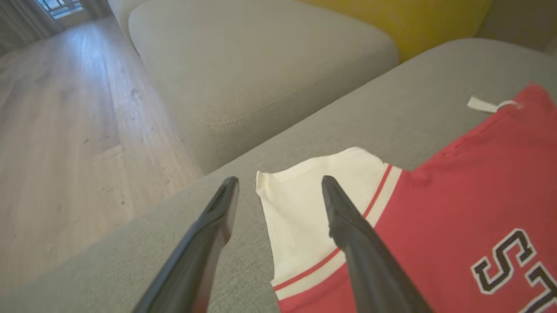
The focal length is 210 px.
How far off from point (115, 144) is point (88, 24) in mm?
2377

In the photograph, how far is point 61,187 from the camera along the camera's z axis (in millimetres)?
786

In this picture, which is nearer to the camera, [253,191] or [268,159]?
[253,191]

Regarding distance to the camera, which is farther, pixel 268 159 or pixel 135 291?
pixel 268 159

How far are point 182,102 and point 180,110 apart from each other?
0.018m

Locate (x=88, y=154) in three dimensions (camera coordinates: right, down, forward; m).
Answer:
(-0.818, -0.051, 0.887)

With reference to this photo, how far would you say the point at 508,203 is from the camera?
182mm

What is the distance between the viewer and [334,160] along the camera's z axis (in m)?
0.244

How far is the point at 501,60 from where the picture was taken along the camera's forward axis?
0.357 m

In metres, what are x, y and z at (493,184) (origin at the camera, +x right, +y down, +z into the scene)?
(0.205, 0.018, 0.194)

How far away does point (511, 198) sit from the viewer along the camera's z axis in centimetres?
18.5

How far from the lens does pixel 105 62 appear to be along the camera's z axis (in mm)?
1463

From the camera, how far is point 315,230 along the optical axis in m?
0.201

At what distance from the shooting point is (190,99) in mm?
438

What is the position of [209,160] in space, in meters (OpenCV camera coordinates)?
(-0.141, -0.012, 0.431)

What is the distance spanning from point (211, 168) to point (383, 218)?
0.346m

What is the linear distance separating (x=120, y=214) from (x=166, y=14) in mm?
723

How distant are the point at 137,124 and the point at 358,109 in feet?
3.355

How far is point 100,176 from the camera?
0.802 meters

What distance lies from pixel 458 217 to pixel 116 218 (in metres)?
0.861

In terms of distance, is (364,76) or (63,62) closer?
(364,76)

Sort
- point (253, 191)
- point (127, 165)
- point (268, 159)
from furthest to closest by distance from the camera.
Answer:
1. point (127, 165)
2. point (268, 159)
3. point (253, 191)

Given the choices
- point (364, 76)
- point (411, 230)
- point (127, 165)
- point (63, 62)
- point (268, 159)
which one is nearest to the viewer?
point (411, 230)
